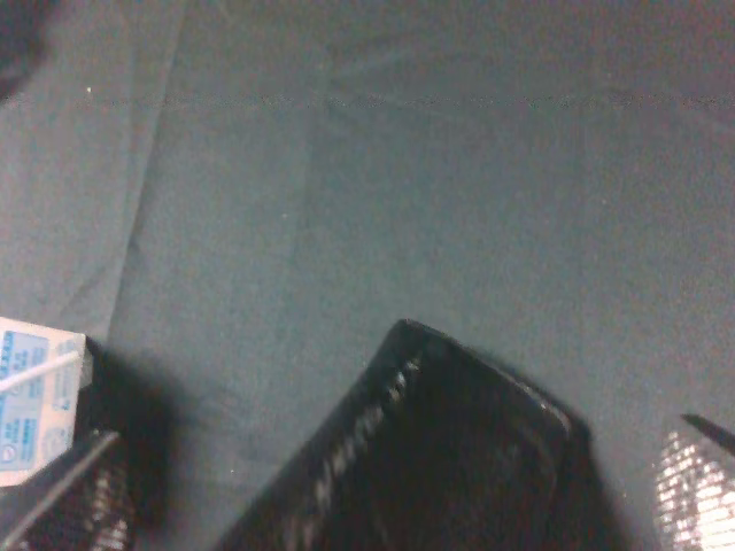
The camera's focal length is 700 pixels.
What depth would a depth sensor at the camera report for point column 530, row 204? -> 0.291 m.
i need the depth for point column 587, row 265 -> 0.280 m.
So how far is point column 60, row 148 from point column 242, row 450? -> 0.179 m.
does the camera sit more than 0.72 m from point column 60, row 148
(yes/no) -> No.
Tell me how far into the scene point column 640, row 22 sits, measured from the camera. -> 0.295 m.
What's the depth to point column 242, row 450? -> 0.297 m.
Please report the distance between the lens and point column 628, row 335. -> 0.270 m.
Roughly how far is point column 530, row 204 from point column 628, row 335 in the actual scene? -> 0.065 m.
